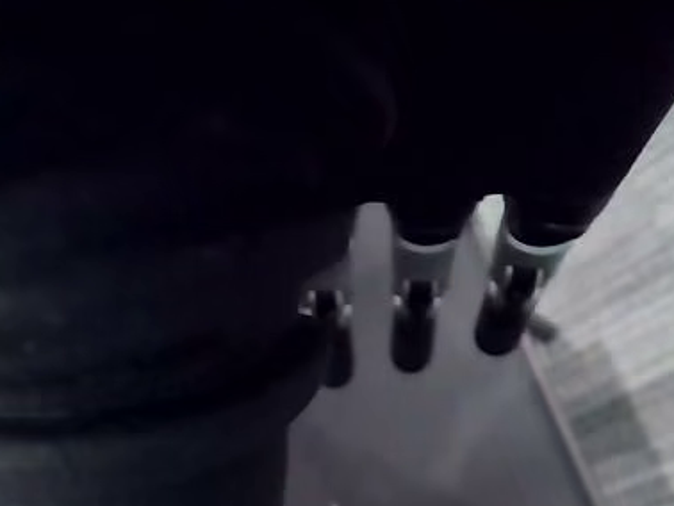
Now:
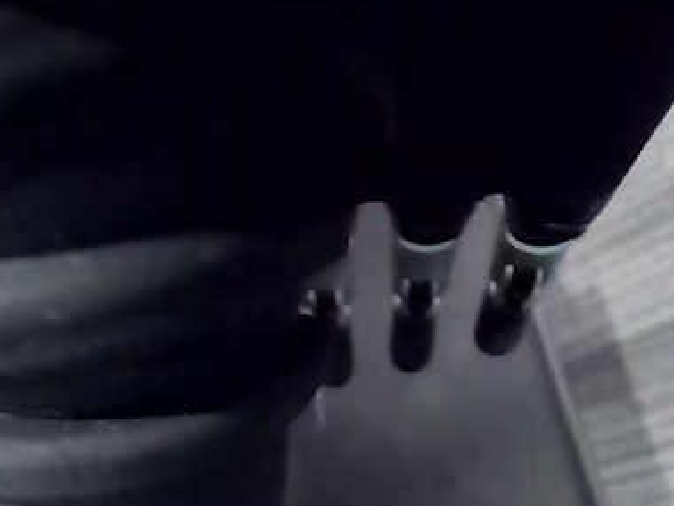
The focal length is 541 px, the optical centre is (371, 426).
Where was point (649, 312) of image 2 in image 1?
[657, 363]
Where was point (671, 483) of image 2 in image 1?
out of view
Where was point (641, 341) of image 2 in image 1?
[650, 391]
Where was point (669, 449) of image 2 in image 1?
out of view
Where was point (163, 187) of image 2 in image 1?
on the gripper
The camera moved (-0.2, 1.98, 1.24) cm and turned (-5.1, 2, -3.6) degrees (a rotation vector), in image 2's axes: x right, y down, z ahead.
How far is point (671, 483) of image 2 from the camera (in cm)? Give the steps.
In image 1: out of view, so can't triangulate
Estimated depth ≈ 58.0 cm
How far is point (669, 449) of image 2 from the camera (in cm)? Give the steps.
In image 1: out of view, so can't triangulate
Estimated depth ≈ 57.9 cm
